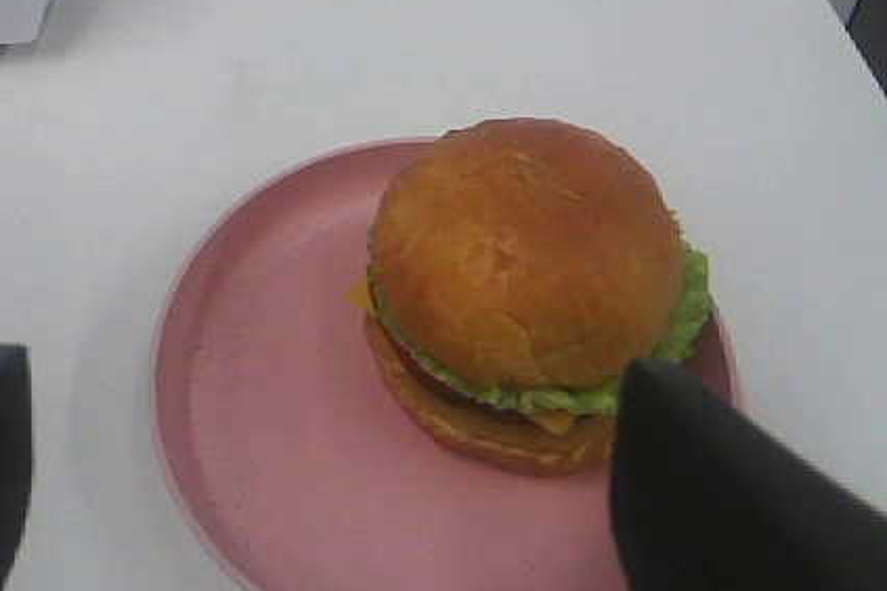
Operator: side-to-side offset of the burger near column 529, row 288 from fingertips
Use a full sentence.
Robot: The left/right gap between the gripper fingers and the burger near column 529, row 288 measures 60 millimeters to the right.
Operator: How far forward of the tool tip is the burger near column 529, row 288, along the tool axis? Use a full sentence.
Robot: The fingertips would come level with the burger near column 529, row 288 after a forward move of 167 millimeters.
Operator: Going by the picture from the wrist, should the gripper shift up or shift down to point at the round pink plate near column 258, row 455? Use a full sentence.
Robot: Seen from the hand camera, aiming at the round pink plate near column 258, row 455 calls for a shift down.
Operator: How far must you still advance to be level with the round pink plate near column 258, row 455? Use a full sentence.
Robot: In the pointing direction, the distance still to close between the jaws and the round pink plate near column 258, row 455 is 198 millimeters.
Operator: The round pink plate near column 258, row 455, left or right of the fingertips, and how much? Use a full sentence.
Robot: The left-right offset of the round pink plate near column 258, row 455 with respect to the end effector is 22 millimeters to the left.
